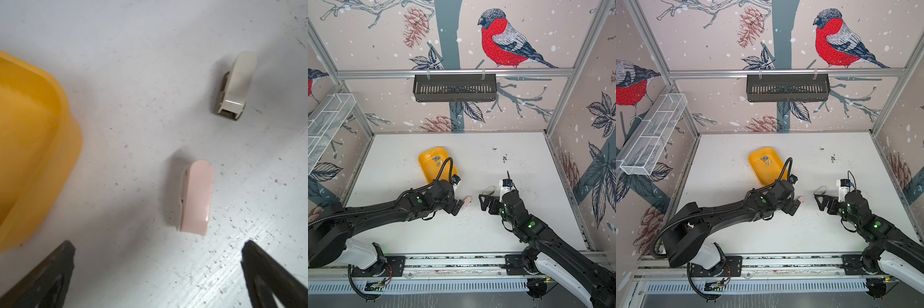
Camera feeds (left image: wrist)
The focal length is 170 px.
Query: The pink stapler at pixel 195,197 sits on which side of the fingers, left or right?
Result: Right.
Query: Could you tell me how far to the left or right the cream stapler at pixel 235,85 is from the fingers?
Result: 8.7 centimeters to the right.
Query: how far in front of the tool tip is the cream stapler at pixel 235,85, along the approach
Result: 13.2 centimeters.
